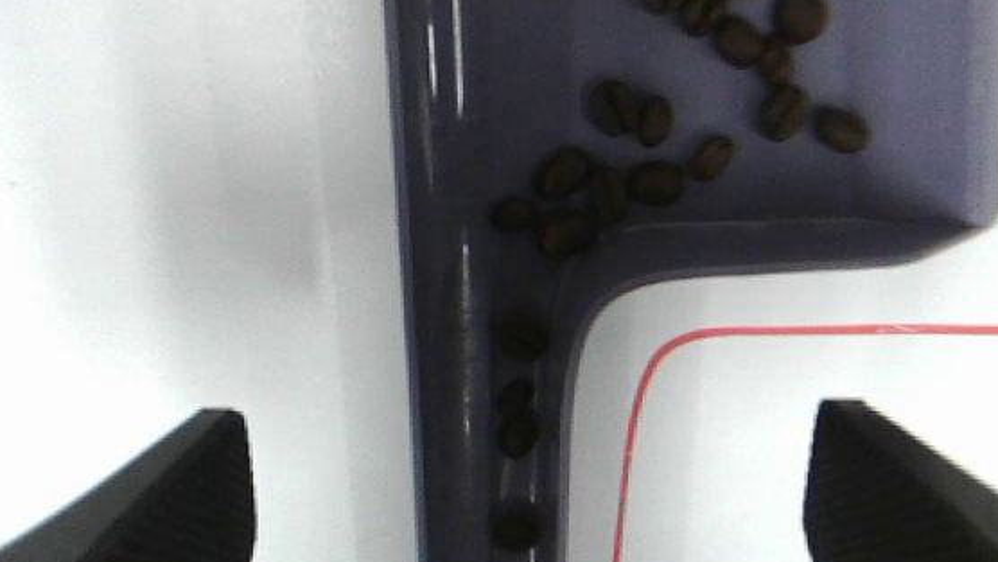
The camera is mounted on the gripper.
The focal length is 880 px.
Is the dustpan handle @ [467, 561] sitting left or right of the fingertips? Left.
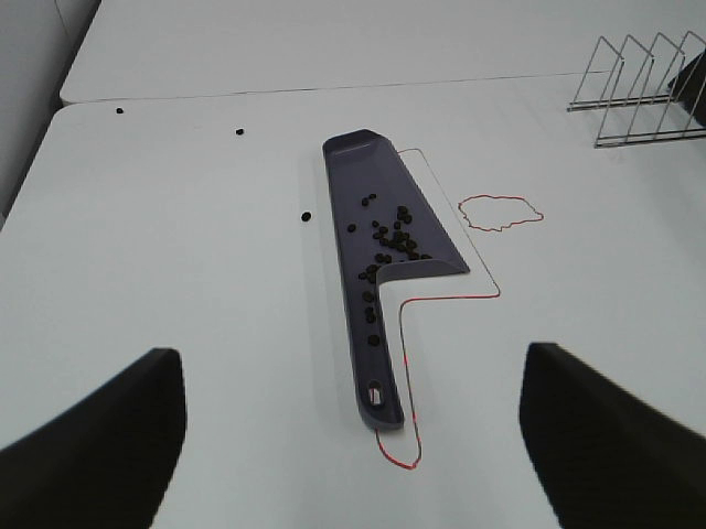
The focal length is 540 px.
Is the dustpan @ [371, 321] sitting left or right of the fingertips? Right.
